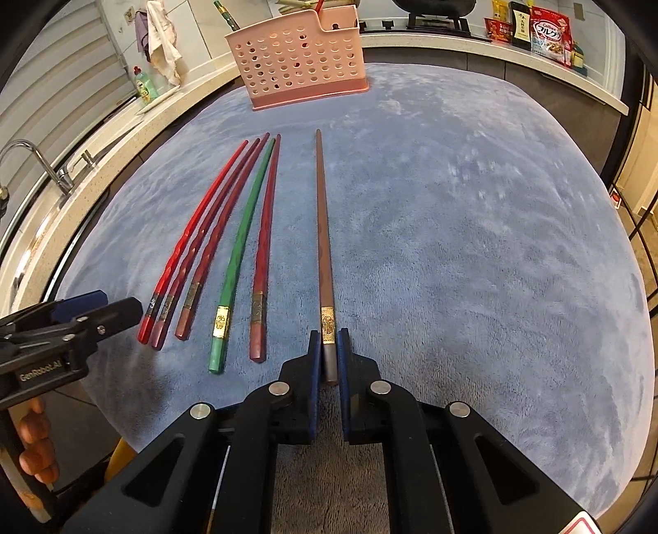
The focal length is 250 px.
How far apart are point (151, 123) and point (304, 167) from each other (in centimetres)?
46.3

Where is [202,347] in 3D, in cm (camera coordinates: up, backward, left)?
(-4.3, -13.6, 7.8)

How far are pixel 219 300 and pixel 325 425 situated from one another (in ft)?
0.312

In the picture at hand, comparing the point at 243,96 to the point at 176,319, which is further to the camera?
the point at 243,96

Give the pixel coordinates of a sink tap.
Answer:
[53,172]

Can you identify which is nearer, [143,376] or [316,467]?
[316,467]

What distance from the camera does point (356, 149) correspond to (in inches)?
8.24

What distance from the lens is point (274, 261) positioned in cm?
16.0

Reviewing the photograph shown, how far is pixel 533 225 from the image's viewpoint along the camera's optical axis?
5.34 inches

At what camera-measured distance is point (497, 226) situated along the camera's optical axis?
0.142 meters

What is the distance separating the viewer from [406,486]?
3.8cm

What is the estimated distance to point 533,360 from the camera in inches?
3.80

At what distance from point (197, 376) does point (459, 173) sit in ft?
0.764

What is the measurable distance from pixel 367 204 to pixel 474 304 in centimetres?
9.6

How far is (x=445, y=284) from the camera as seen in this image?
13.0 cm

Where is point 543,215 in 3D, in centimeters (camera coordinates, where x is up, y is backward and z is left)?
(4.6, -13.8, -16.0)

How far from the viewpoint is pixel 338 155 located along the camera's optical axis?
0.209 m

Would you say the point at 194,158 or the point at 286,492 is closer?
the point at 286,492
